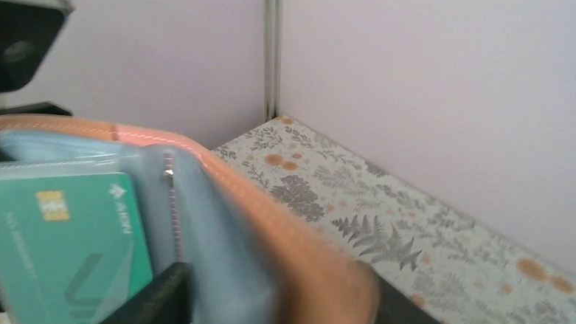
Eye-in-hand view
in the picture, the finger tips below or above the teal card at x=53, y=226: Below
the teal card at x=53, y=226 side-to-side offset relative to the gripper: Left 0.07 m
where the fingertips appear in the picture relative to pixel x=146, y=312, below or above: Above
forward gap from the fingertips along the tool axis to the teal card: 0.01 m
